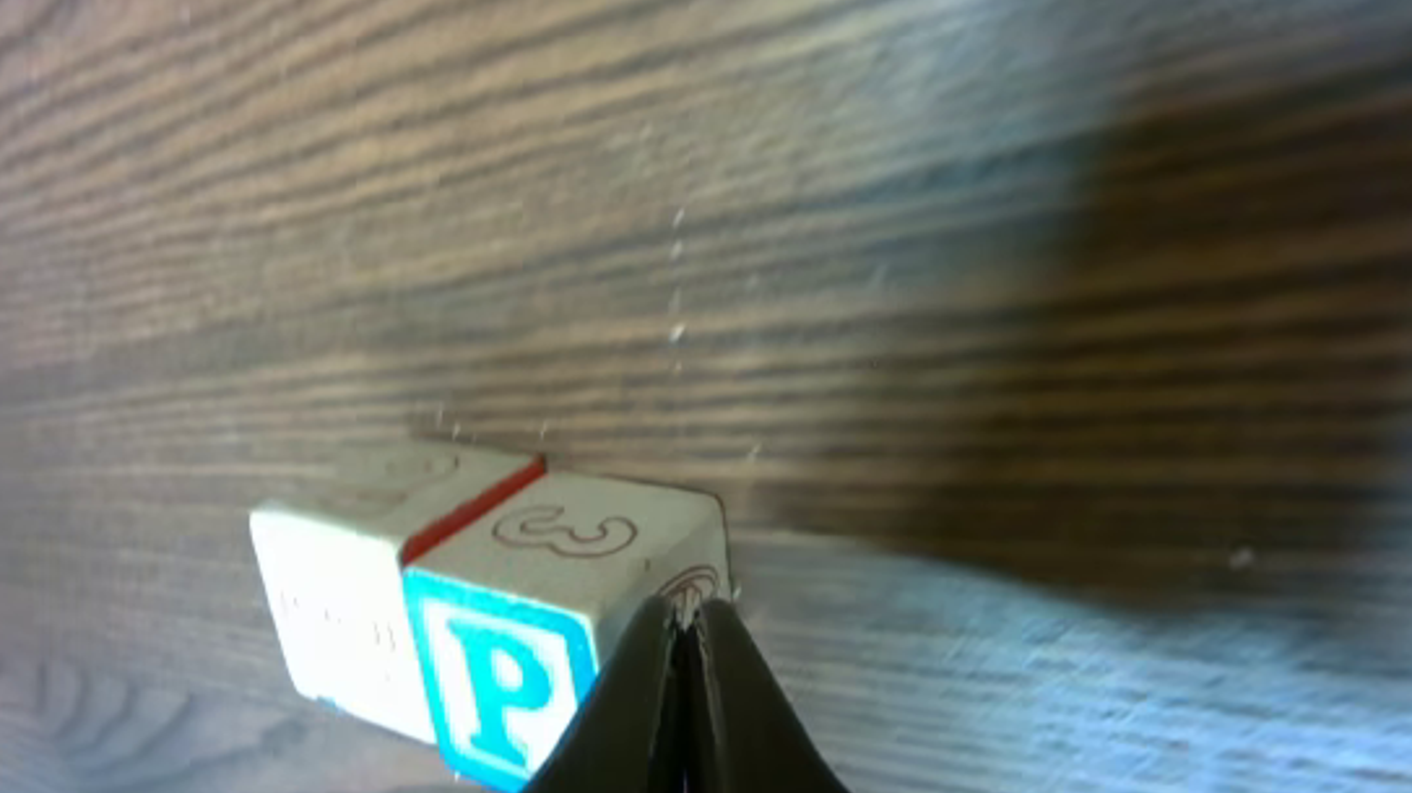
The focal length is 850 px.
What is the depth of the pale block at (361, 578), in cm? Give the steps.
Actual size: about 3.9 cm
Edge pixels: (314, 699), (415, 443)
Size in pixels = sqrt((415 - 314)^2 + (699 - 443)^2) = 275 px
Distance from the camera = focal length * actual size / size in pixels = 850 * 3.9 / 275 = 12.1 cm
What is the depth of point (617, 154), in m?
0.11
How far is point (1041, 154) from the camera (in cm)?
8.2
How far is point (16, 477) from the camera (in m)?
0.23
